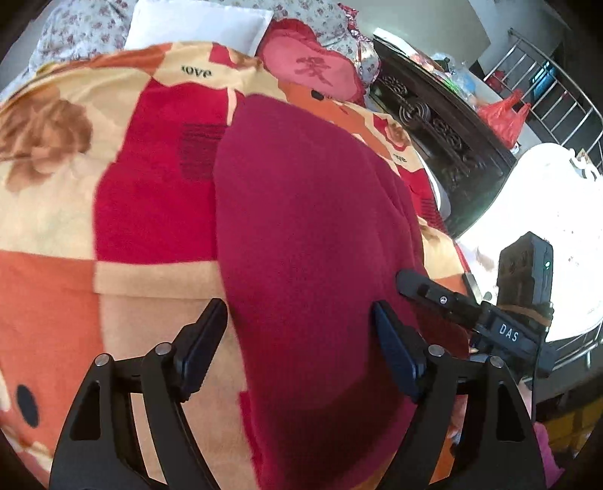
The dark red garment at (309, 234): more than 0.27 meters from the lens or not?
No.
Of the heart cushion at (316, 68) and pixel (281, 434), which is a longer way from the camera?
The heart cushion at (316, 68).
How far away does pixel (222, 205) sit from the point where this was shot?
0.135 meters.
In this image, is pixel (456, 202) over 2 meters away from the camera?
No.
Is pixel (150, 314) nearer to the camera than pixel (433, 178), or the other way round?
Pixel (150, 314).
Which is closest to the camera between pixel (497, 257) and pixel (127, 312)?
Pixel (127, 312).
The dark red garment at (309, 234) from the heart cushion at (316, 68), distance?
0.697 meters.
